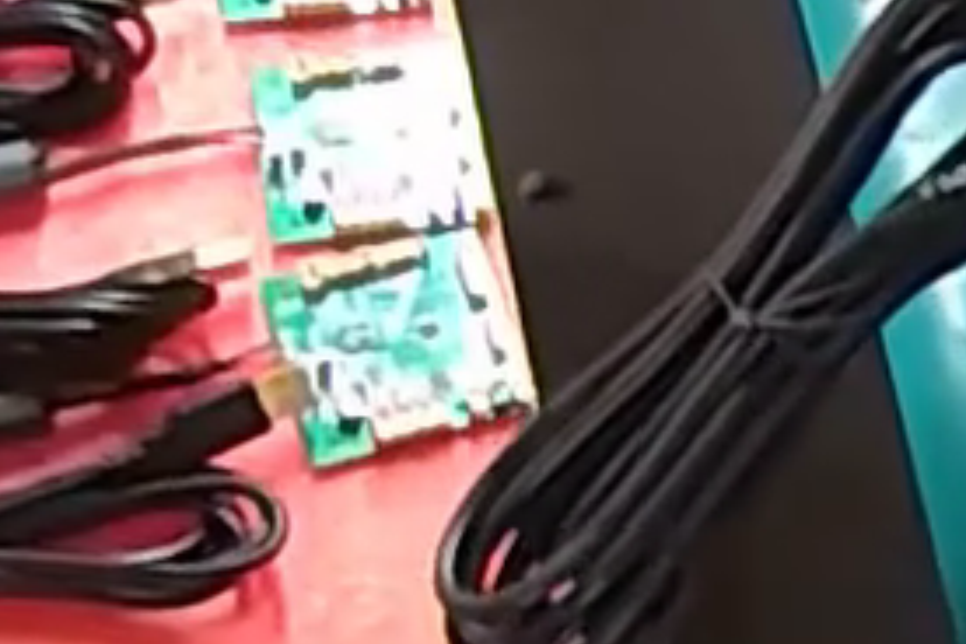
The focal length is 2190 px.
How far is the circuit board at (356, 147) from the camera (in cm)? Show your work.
Edges: (257, 160), (479, 135)
Real size ≈ 6.2 cm
Size in the image = sqrt((479 - 257)^2 + (160 - 135)^2) = 223 px
Depth = focal length * real size / size in the image = 2190 * 6.2 / 223 = 60.9 cm
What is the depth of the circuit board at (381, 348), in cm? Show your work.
Edges: (282, 360), (510, 294)
Real size ≈ 6.3 cm
Size in the image = sqrt((510 - 282)^2 + (360 - 294)^2) = 237 px
Depth = focal length * real size / size in the image = 2190 * 6.3 / 237 = 58.2 cm
